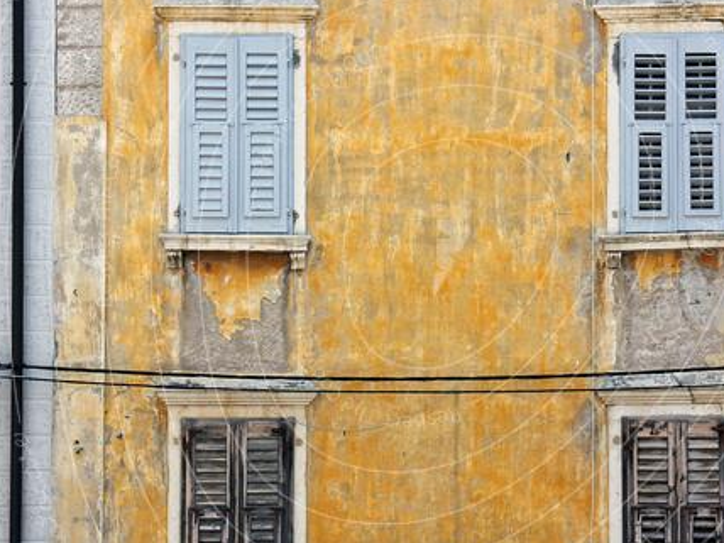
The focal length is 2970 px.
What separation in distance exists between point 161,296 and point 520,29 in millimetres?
3922

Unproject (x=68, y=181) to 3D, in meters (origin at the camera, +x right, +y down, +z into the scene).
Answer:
(-2.57, -0.78, 26.05)

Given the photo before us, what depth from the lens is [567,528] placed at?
84.5ft

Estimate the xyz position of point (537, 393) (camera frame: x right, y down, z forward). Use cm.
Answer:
(153, 106, 2583)

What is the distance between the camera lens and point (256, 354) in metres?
25.9

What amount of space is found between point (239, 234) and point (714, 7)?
459 centimetres

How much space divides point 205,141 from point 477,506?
13.1ft

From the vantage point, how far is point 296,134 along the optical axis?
26.0 m

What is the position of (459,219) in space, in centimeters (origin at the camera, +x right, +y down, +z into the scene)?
(85, -46, 2596)

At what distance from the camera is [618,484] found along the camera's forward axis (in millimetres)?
25682

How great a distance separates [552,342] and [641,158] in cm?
179

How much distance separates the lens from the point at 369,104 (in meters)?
26.0

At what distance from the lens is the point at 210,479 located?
25803 mm

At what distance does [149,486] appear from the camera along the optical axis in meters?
25.8

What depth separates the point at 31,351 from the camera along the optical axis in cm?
2592

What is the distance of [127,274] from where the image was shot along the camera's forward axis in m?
25.9

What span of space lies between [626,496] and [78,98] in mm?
5922

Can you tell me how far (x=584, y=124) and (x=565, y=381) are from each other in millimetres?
2262
